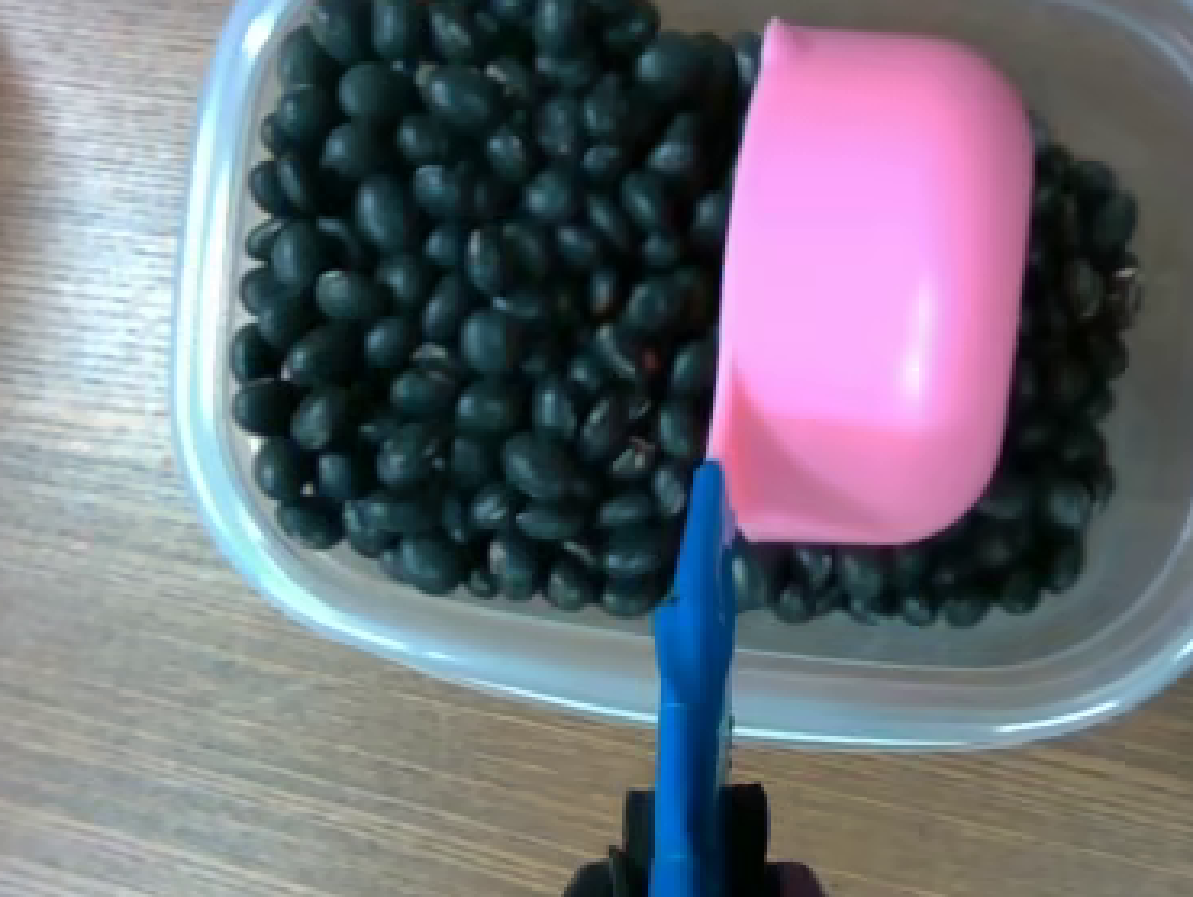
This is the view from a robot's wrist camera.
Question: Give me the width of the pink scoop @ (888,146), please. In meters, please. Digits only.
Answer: 0.038

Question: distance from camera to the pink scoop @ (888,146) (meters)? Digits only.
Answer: 0.132

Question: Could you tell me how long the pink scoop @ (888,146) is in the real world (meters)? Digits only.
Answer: 0.067

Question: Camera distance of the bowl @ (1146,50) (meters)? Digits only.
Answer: 0.146

